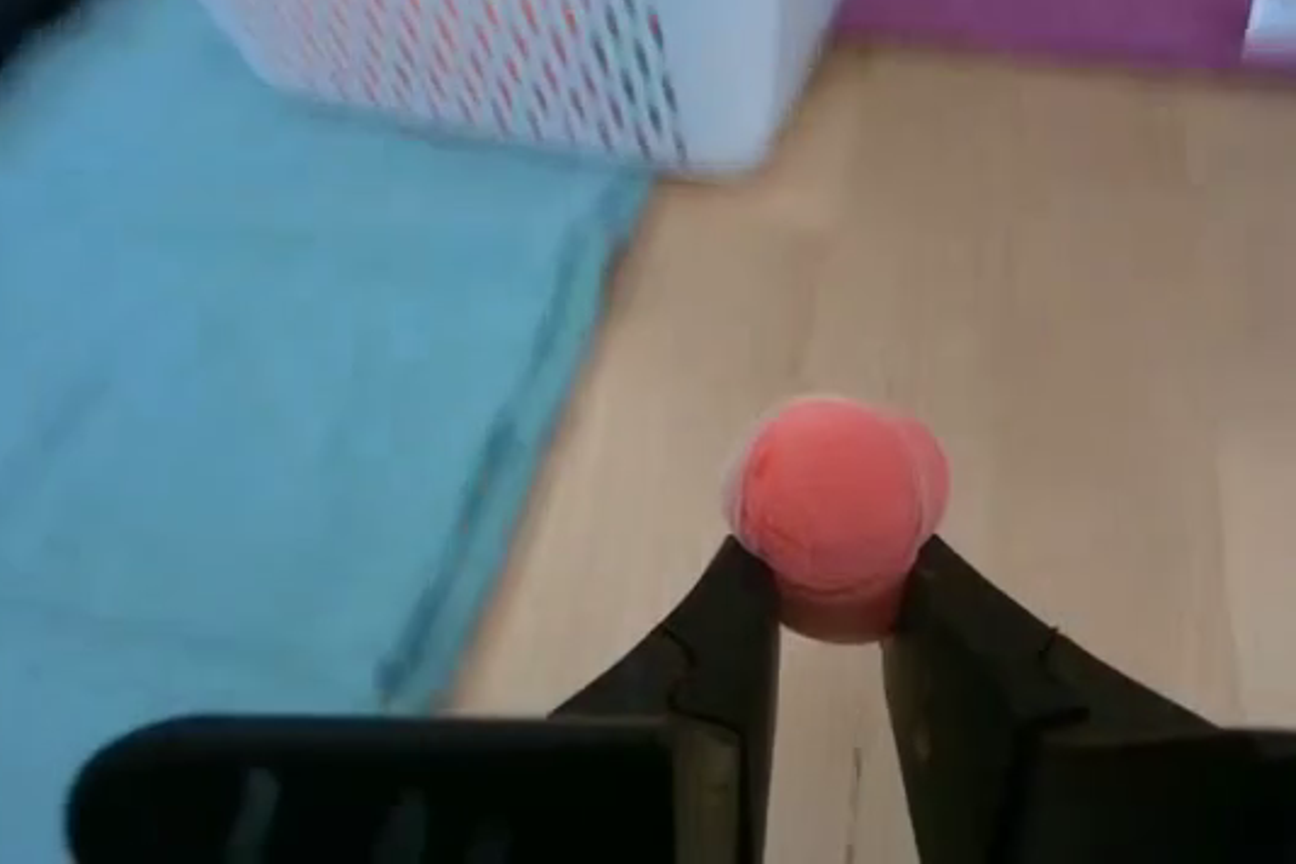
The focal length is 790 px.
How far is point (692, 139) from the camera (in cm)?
20.6
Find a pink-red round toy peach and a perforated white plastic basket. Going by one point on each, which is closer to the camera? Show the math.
Pink-red round toy peach: pixel (840, 476), depth ≈ 9.1 cm
Perforated white plastic basket: pixel (651, 76), depth ≈ 19.1 cm
Compare the depths: 9.1 < 19.1
Answer: pink-red round toy peach
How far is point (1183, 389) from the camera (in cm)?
17.8
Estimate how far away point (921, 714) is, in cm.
7.8
